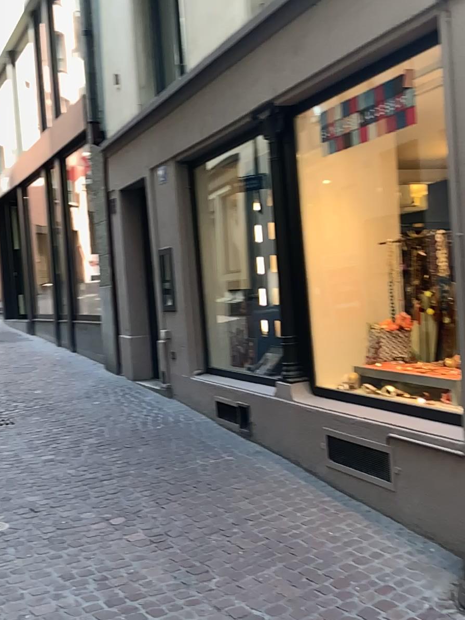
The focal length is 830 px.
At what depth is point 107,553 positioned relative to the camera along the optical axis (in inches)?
176

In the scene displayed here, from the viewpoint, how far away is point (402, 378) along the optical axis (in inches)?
192

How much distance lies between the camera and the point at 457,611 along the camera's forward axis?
364 centimetres

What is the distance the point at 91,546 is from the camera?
15.0 feet

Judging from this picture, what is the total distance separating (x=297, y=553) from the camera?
439cm

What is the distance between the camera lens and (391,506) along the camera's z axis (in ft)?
15.9
